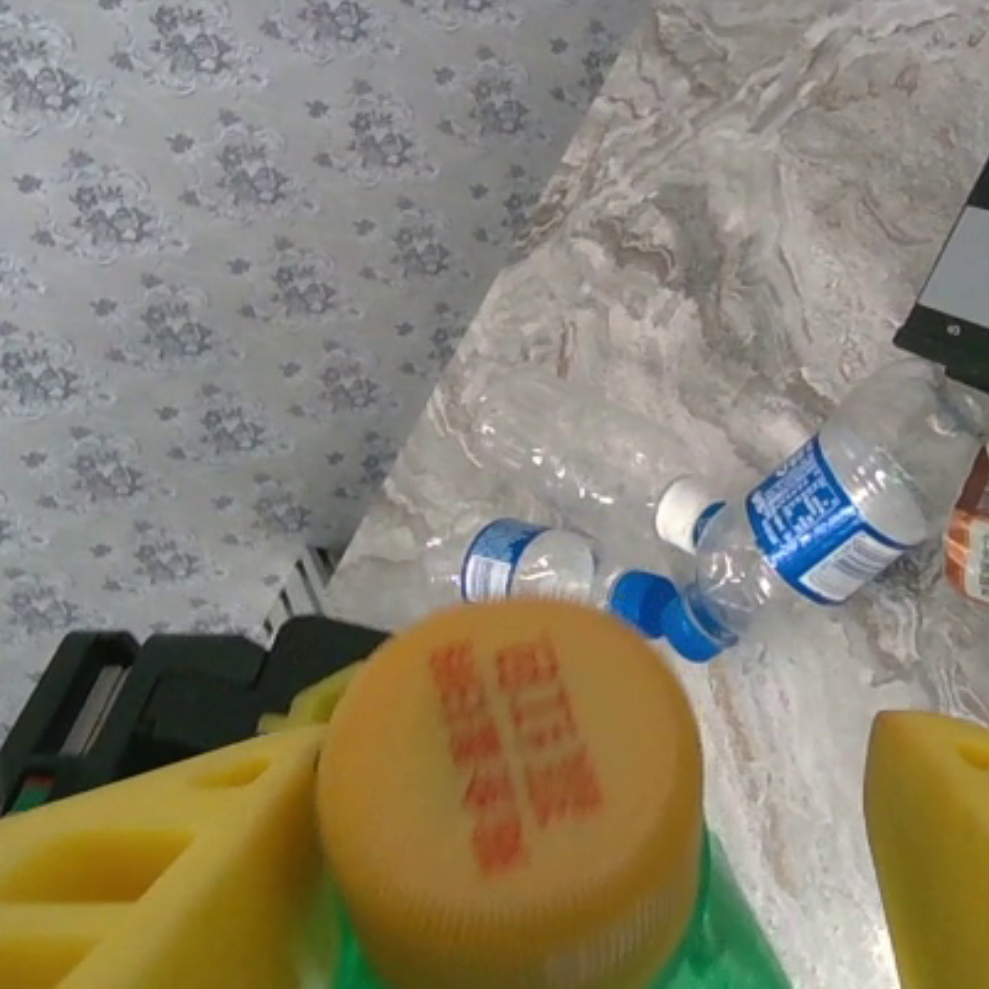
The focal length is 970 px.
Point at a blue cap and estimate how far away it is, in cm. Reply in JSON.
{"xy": [694, 644], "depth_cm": 40.8}
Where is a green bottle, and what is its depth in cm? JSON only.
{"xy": [509, 802], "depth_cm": 7.5}
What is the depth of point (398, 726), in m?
0.081
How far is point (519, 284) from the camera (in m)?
0.646
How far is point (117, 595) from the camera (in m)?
0.704
